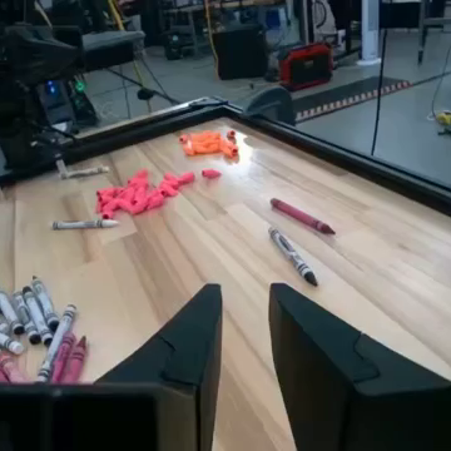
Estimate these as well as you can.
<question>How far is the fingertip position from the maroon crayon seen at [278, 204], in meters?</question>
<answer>0.336m</answer>
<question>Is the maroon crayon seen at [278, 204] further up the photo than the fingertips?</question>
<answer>Yes</answer>
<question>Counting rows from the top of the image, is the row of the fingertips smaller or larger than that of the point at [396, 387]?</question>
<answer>Smaller</answer>
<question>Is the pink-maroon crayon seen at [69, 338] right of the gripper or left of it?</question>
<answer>Left</answer>
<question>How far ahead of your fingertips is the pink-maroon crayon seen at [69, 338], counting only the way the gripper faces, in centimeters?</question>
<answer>16.8cm</answer>
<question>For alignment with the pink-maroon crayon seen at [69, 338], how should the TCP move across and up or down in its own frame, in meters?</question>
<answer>Left 0.120m, then down 0.135m</answer>
